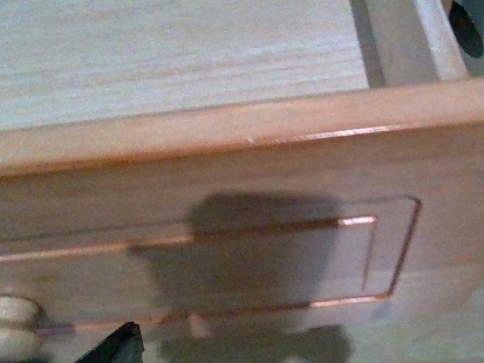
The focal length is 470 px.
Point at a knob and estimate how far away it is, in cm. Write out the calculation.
Pixel: (4, 324)
Edge pixels: (1, 296), (1, 360)
Size in the image = 360 - 296 = 64 px
Physical size ~ 2.2 cm
Distance from the camera = focal length * physical size / size in the image = 470 * 2.2 / 64 = 16.2 cm
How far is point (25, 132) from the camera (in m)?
0.114
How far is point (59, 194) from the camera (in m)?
0.120
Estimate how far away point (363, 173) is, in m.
0.124
